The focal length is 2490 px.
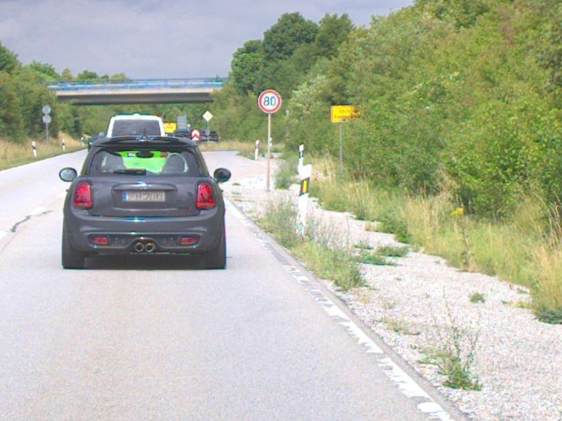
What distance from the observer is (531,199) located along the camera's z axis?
37.3 meters

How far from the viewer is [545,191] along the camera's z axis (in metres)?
37.4

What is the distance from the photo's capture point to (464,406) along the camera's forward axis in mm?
14063

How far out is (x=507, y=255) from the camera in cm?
3237

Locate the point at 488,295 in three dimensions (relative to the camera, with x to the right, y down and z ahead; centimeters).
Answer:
(210, 85, 2534)

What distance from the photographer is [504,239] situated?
3420 cm

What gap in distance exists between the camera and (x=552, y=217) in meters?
36.0

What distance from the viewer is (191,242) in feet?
82.0

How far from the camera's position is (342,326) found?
1930cm

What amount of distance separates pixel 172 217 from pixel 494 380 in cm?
975

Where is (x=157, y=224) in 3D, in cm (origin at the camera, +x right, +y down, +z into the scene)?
(-124, 15, 2504)

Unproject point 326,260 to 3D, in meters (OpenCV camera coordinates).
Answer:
(0.52, 0.56, 28.42)

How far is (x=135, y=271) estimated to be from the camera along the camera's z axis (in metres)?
26.5
